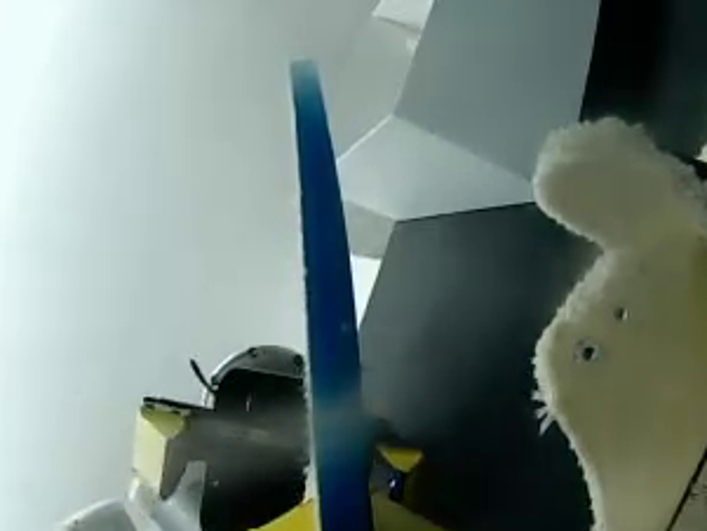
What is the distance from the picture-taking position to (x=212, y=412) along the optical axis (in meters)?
0.23

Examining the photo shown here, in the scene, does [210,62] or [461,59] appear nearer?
[461,59]

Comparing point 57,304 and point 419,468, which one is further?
point 57,304

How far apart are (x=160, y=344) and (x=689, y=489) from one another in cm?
153.1

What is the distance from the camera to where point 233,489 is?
24.2 centimetres

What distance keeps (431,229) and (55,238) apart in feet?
4.32

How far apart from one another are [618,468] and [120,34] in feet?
5.67

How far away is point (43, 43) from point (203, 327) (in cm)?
115.0

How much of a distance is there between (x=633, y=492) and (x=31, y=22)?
76.39 inches

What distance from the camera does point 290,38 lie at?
1.49m

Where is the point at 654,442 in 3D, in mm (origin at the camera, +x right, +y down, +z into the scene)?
(108, 60, 144)

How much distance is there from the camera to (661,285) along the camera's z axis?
0.463 ft

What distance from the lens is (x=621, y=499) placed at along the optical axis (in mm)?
143

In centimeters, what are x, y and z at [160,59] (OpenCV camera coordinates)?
(-61.2, -67.7, 141.8)

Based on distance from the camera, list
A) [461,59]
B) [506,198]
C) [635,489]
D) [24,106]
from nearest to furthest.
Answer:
[635,489] < [461,59] < [506,198] < [24,106]

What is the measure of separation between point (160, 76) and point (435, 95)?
1379 millimetres

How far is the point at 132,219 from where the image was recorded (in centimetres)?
143.7

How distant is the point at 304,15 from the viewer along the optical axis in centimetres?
149.3

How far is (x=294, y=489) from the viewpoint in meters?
0.25

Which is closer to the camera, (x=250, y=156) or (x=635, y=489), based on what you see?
(x=635, y=489)

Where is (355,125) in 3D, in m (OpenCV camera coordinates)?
(0.003, -0.197, 0.678)

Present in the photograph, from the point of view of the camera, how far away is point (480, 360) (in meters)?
0.38

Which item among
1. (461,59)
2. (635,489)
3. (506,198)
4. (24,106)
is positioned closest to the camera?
(635,489)
